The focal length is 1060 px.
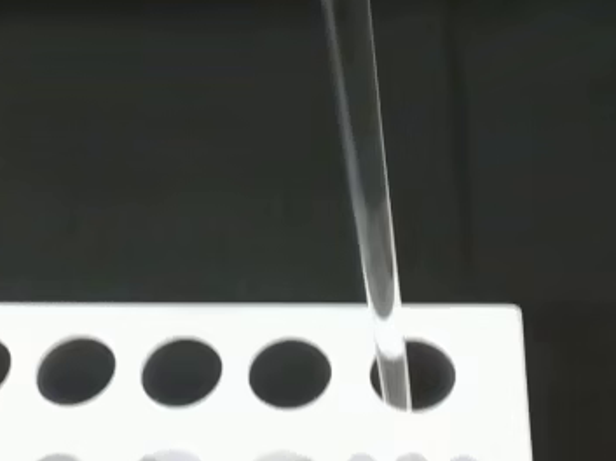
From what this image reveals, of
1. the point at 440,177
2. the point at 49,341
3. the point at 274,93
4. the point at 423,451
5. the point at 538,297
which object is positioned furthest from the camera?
the point at 274,93

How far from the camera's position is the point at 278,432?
0.26 metres

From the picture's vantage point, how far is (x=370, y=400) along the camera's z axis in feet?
0.88

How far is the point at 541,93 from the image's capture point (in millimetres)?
440

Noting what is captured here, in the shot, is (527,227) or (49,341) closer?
(49,341)

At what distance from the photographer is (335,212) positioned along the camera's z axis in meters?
0.41

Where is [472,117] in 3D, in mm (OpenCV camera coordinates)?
(65, -45, 435)

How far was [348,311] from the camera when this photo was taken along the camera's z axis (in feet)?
0.93

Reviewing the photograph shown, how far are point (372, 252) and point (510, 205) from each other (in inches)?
6.96

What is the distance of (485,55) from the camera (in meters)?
0.45

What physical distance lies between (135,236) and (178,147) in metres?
0.05

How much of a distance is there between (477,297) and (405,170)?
6.4 centimetres

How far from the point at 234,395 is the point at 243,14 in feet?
0.82

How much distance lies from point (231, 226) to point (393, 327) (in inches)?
5.80

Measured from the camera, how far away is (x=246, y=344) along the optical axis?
279mm

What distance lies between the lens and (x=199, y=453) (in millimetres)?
262

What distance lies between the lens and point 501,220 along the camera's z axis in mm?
404

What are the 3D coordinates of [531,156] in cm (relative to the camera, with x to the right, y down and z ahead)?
(8.6, -2.8, 42.1)

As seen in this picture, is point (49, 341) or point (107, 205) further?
point (107, 205)

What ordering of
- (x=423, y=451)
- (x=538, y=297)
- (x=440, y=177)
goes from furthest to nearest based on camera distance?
(x=440, y=177)
(x=538, y=297)
(x=423, y=451)

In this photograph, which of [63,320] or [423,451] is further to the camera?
[63,320]

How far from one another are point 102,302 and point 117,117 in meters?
0.09

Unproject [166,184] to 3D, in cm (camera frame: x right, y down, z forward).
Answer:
(-5.6, -1.9, 42.5)
